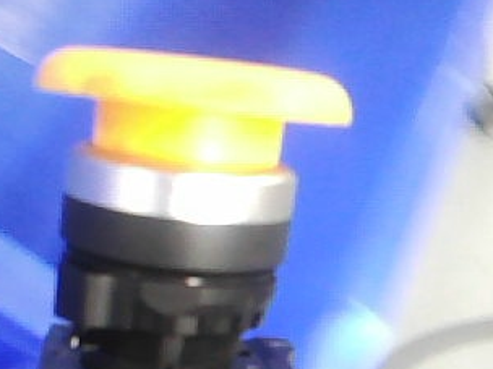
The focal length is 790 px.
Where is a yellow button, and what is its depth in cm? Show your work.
Position in the image: (174, 110)
Edges: (187, 167), (198, 57)
Apparent size = √((198 − 187)² + (167 − 57)²) = 111 px
True size ≈ 1.2 cm
Distance from the camera = focal length × true size ÷ apparent size = 790 × 1.2 ÷ 111 = 8.5 cm
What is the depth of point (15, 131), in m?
0.362
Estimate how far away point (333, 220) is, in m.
0.239
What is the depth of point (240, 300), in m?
0.097
